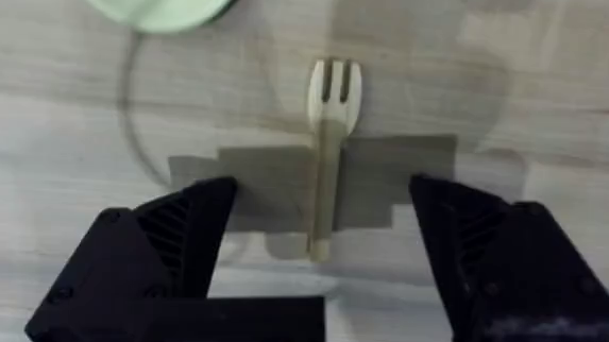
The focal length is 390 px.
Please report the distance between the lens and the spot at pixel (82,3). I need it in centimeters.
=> Around 17.1cm.
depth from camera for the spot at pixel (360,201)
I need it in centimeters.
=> The depth is 21.1cm.
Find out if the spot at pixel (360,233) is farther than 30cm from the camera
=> no
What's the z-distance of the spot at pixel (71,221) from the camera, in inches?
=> It's roughly 8.7in from the lens.
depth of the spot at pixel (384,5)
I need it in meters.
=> Depth: 0.168m.
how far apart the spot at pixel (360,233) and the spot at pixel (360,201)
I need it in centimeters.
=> About 2.1cm apart.
